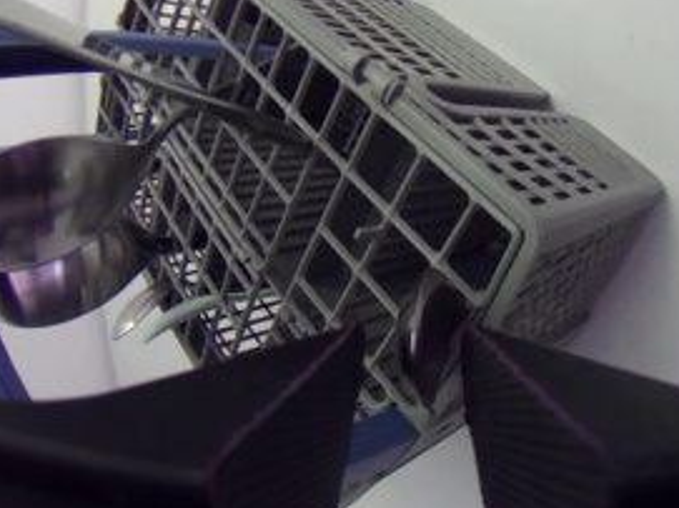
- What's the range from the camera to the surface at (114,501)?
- I'd say 4.3 cm.
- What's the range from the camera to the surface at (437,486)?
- I'd say 31.1 cm.
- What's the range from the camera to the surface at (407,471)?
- I'd say 32.7 cm.
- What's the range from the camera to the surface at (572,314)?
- I'd say 19.7 cm.
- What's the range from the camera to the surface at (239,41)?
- I'd say 18.3 cm.
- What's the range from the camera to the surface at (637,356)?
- I'd say 21.1 cm.
